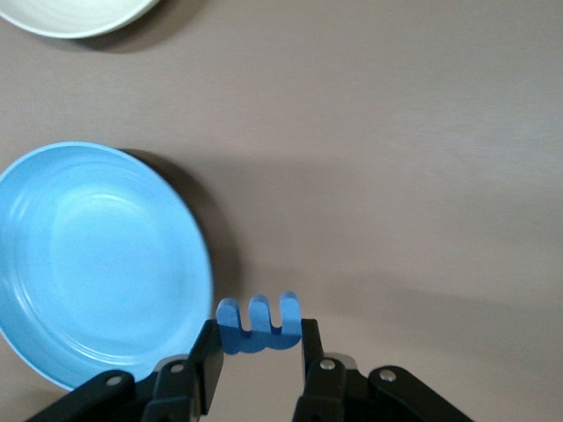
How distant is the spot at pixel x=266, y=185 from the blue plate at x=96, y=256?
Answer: 0.151 m
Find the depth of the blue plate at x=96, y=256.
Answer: 0.272 m
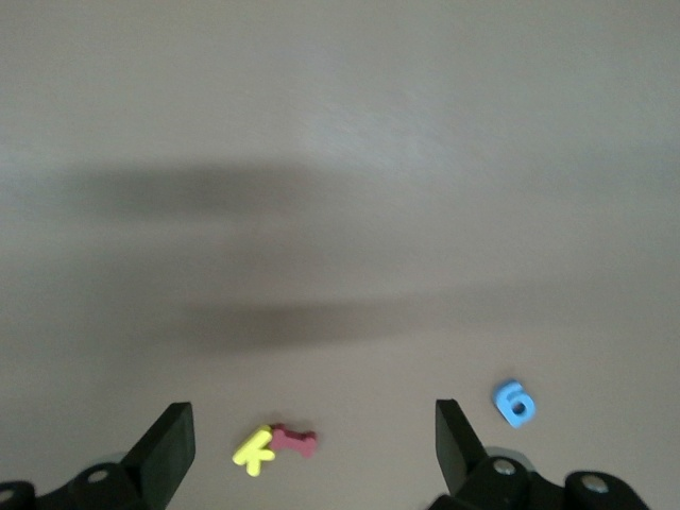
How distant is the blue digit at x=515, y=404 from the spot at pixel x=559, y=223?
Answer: 0.135 m
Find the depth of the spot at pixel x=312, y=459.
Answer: 0.299 m
